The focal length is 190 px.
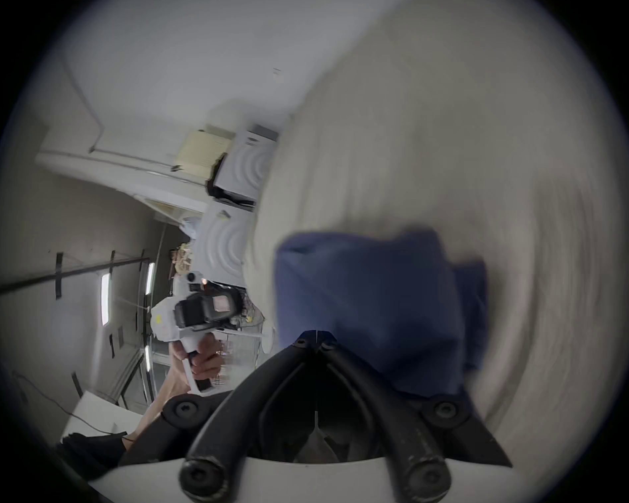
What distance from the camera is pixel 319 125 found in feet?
1.350

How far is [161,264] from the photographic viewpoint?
4.985m

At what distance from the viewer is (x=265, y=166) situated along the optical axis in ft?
4.515

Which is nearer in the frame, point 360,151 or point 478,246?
point 478,246

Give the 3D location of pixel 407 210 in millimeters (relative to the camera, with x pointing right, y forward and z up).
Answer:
(76, 140, 34)

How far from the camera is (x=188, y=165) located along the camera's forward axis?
1.329m

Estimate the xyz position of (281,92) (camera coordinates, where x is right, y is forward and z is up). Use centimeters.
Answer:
(-23.0, 98.7, 109.5)

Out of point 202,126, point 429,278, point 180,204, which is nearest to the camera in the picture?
point 429,278

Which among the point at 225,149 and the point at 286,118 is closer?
the point at 286,118

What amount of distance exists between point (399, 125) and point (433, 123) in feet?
0.159

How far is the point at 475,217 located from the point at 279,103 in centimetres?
151.8

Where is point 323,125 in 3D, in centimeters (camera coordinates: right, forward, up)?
(2.1, 38.5, 30.2)

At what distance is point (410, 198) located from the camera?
0.139m

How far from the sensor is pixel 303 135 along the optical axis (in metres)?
0.532

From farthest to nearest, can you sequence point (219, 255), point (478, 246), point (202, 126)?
point (202, 126) > point (219, 255) > point (478, 246)

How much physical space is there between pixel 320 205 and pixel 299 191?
0.130 metres

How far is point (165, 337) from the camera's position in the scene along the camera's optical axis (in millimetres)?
215

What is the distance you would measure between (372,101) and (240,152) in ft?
4.502

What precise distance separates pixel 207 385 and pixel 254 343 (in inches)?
97.48

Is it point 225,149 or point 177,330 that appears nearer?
point 177,330

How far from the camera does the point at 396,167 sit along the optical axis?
0.524ft

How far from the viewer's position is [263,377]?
64 millimetres
